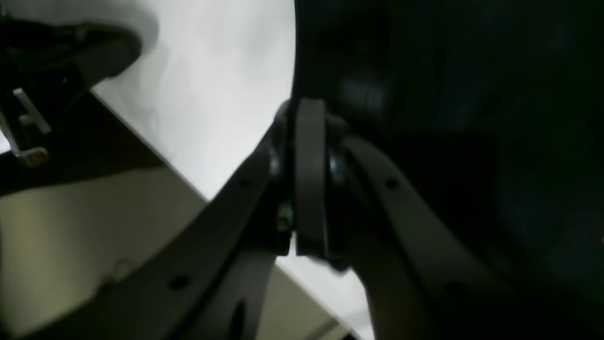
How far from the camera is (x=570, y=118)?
0.495 ft

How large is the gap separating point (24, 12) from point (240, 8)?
1.335 ft

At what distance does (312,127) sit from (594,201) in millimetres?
139

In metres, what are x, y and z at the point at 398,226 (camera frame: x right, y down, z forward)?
(0.019, 0.011, 0.070)

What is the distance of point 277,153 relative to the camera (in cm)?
9.3

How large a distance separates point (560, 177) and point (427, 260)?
0.14 metres

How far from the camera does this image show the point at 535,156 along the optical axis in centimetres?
16.0

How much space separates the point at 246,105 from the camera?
0.27 meters

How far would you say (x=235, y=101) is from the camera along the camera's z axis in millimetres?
274

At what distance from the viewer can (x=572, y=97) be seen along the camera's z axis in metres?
0.15

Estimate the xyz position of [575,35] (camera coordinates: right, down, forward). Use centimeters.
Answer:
(11.3, -5.5, 13.9)

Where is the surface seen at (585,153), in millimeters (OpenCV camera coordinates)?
(127, -8, 153)

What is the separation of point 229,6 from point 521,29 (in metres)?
0.20

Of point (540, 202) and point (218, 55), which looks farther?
point (218, 55)

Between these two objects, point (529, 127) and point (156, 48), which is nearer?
point (529, 127)

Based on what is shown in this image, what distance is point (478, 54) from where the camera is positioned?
15.8 centimetres

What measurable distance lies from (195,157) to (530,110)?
0.830ft

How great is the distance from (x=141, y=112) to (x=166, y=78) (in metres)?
0.05

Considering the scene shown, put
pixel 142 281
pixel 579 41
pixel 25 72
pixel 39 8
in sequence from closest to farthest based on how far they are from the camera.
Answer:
1. pixel 142 281
2. pixel 579 41
3. pixel 25 72
4. pixel 39 8

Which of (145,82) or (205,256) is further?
(145,82)

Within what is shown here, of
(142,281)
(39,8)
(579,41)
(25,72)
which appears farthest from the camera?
(39,8)

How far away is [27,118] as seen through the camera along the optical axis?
264mm

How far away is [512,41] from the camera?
0.493 ft
